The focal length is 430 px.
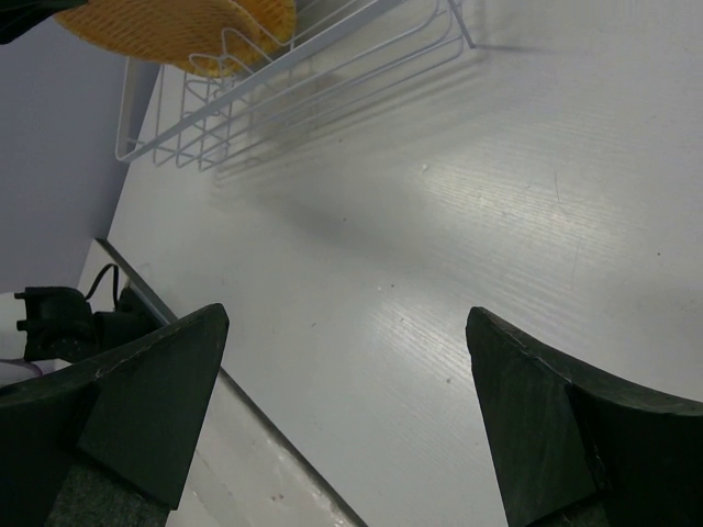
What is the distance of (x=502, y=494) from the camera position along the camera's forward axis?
11.1 cm

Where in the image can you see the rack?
(286, 78)

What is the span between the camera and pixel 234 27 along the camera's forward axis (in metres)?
0.440

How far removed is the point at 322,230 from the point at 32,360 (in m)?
0.377

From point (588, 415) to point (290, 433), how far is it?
376 mm

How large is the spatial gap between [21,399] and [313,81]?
43.8 cm

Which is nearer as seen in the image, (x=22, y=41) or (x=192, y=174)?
(x=192, y=174)

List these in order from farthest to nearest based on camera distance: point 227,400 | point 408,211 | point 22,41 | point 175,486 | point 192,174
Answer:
point 22,41, point 192,174, point 227,400, point 408,211, point 175,486

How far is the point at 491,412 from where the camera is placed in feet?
0.391

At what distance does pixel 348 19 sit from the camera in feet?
0.857

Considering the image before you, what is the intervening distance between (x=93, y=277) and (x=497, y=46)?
75.5 cm

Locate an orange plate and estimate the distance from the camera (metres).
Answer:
(165,27), 0.446 metres

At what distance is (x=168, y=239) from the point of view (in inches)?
24.28

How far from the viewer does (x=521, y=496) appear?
97 millimetres

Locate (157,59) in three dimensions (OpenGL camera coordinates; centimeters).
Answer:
(-22.7, 22.7, -47.9)

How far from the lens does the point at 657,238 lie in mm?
239

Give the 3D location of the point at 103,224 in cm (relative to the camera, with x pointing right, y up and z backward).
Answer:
(-48.1, 7.0, -80.1)

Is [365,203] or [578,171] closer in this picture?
[578,171]

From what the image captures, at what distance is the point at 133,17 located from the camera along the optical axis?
1.405 feet
